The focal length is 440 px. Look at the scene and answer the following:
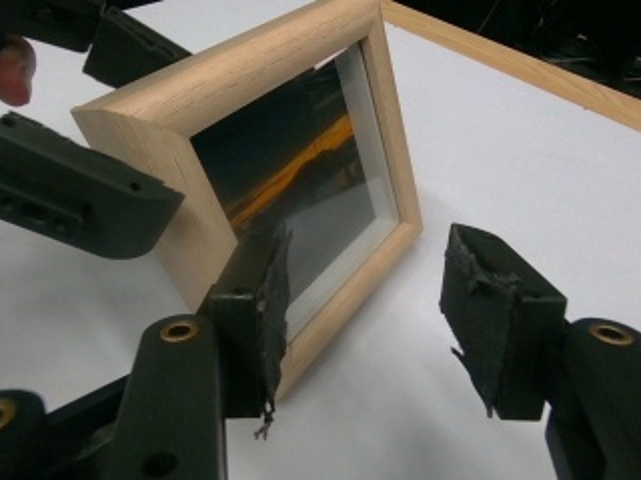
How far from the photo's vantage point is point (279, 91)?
0.500 feet

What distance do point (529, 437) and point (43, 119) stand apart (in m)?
0.354

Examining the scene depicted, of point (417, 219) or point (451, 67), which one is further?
point (451, 67)

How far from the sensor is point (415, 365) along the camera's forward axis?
19.2 cm

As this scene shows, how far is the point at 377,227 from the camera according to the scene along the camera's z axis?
210mm

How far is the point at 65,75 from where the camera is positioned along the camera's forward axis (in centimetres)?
35.1

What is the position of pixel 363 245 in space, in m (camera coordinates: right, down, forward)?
(0.020, 0.002, 0.203)

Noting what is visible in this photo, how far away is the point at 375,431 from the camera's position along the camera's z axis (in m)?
0.172

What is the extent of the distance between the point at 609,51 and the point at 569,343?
6.107 feet

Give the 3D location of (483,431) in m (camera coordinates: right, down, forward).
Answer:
(0.065, 0.077, 0.173)

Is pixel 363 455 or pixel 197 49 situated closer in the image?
pixel 363 455

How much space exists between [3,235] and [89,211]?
0.601 feet

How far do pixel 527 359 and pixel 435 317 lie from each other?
13.8 cm

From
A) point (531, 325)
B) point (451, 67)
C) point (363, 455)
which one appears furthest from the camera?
point (451, 67)

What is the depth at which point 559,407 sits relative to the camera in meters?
0.068

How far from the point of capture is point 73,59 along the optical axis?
1.213 ft

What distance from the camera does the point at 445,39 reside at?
0.468 m

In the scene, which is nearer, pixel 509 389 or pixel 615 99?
pixel 509 389

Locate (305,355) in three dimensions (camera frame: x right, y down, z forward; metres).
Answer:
(-0.006, 0.044, 0.165)

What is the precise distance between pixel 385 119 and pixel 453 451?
0.138 meters

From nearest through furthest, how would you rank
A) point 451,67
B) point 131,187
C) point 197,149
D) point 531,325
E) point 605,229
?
point 531,325, point 131,187, point 197,149, point 605,229, point 451,67

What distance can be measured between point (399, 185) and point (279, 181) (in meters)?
0.068

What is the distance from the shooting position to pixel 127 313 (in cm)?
20.5
